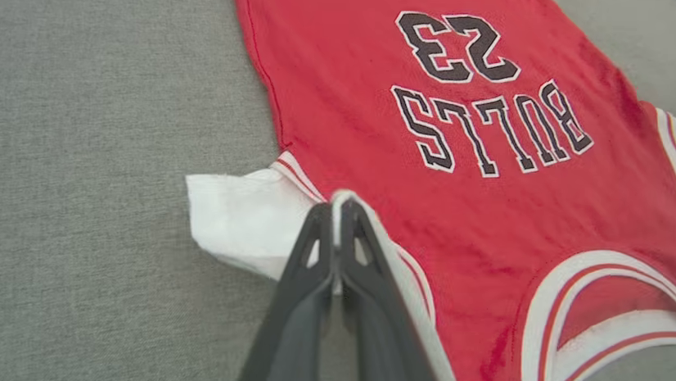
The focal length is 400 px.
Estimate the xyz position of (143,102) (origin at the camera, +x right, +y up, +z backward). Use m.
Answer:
(-0.111, 0.051, -0.222)

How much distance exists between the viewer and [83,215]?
18.4cm

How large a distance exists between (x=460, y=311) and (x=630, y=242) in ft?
0.475

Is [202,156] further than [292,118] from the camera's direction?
No

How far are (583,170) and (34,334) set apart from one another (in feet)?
1.095

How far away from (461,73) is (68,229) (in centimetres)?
27.4

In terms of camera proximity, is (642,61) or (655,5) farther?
(655,5)

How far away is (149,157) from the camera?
207 mm

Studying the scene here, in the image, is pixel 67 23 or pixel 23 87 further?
pixel 67 23

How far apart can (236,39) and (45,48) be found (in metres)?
0.114

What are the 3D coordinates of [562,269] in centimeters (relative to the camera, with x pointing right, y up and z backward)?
(13.4, -4.7, -24.1)

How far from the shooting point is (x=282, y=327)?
0.221 ft

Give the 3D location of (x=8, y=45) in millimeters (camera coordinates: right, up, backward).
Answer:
(-192, 85, -219)

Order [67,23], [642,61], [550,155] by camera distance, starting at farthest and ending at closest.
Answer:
[642,61], [550,155], [67,23]

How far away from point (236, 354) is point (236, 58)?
0.587 feet

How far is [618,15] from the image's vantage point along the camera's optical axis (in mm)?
463

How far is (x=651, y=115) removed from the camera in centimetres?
32.6

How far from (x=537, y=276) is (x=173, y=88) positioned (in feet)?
0.787

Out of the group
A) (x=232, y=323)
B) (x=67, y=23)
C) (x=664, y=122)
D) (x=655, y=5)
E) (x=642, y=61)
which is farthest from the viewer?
(x=655, y=5)

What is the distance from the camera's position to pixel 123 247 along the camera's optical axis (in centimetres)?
18.3

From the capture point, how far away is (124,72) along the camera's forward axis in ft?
0.750

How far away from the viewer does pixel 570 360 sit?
0.223 m

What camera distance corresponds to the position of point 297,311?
0.233 ft
